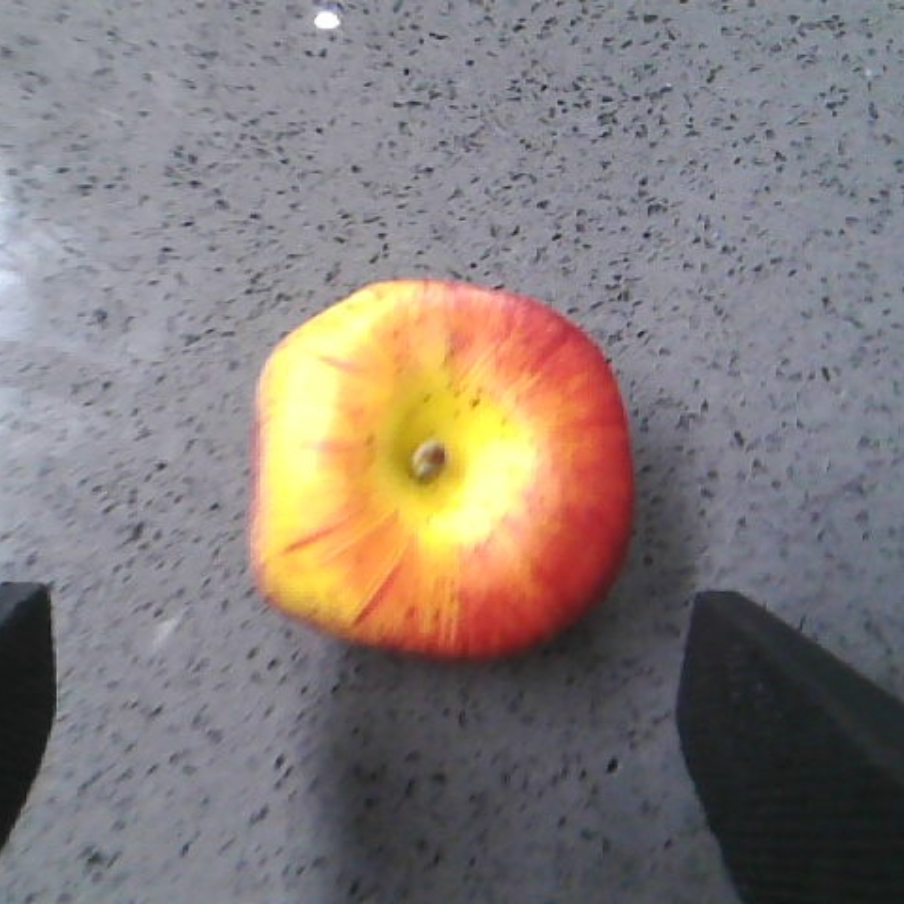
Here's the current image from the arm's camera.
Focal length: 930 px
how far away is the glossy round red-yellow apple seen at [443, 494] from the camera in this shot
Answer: 15.1cm.
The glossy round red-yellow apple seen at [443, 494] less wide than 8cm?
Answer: Yes.
